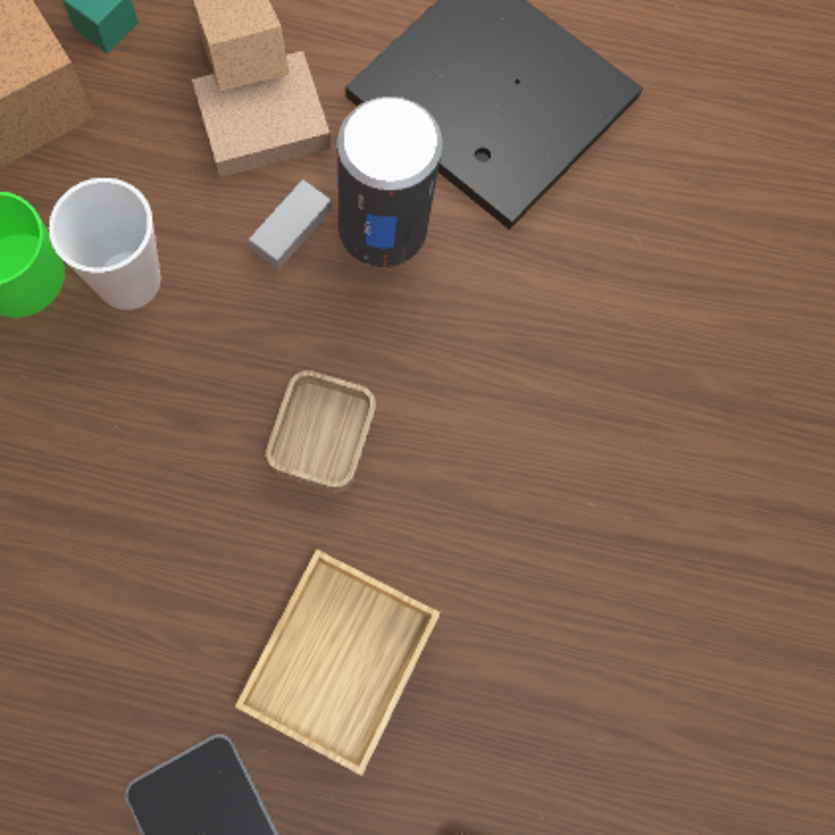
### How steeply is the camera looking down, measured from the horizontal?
Approx. 73 degrees

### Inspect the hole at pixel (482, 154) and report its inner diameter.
Approx. 1.3 cm

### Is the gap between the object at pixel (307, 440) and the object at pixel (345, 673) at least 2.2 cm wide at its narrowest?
Yes

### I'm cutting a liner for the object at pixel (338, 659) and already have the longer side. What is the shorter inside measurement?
Approx. 8.2 cm

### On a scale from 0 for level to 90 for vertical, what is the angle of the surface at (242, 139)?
Approx. 0 degrees

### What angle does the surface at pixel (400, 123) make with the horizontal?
Approx. 0 degrees

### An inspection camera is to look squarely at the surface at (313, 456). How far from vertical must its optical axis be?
Approx. 0 degrees

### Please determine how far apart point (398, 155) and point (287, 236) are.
Approx. 12.9 cm

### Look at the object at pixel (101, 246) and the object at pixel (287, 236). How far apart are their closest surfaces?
Approx. 6.6 cm

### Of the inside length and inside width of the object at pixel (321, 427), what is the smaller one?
Approx. 5.5 cm

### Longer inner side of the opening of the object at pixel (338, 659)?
Approx. 10.4 cm

